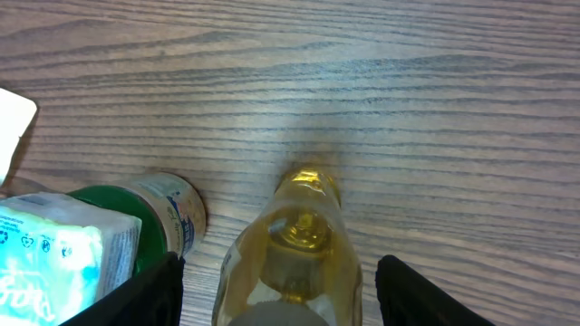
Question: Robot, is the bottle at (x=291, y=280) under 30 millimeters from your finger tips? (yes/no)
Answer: yes

